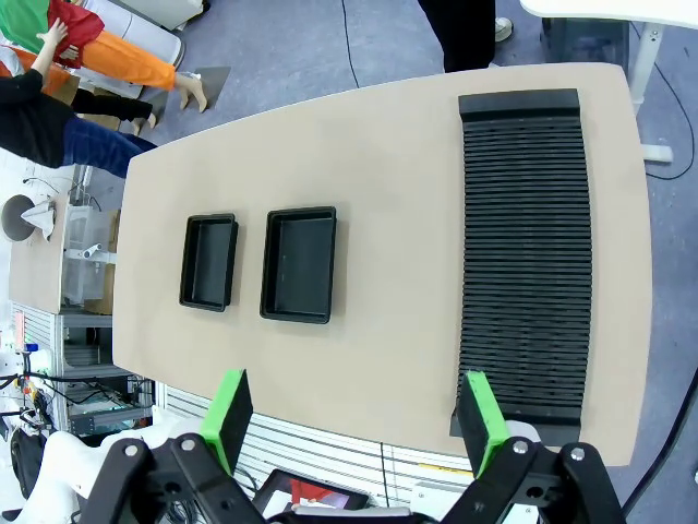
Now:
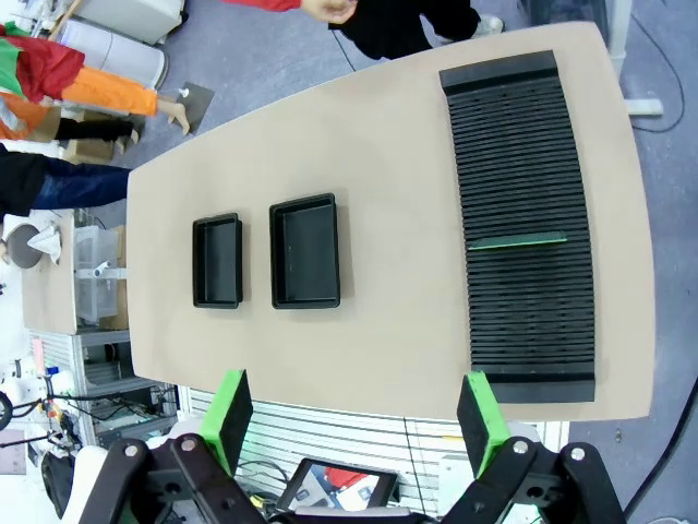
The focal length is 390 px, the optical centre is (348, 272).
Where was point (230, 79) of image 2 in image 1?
[243, 75]
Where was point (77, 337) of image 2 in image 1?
[60, 317]
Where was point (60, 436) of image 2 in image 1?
[32, 413]
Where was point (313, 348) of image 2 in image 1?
[297, 362]
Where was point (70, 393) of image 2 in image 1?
[47, 372]
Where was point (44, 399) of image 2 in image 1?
[20, 374]
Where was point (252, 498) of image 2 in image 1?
hidden
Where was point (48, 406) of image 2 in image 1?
[24, 382]
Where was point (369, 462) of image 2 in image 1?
[341, 480]
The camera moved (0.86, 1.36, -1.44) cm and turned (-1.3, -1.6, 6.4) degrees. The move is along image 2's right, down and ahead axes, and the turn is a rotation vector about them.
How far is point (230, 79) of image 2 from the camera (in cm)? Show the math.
Same point in image 1: (243, 75)
Lens distortion: too large to triangulate
Depth by eye ~ 202.3 cm
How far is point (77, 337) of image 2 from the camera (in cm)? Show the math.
Same point in image 1: (60, 317)
Lens distortion: too large to triangulate
Depth by eye ~ 159.4 cm
